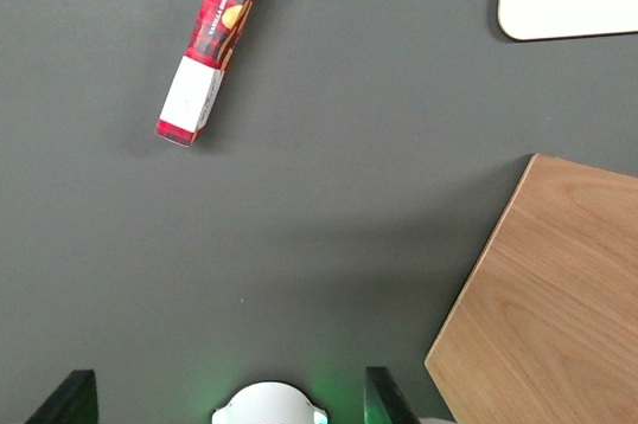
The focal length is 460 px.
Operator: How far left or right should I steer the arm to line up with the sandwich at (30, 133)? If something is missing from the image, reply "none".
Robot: none
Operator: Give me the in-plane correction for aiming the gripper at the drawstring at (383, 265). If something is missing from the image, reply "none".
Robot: none
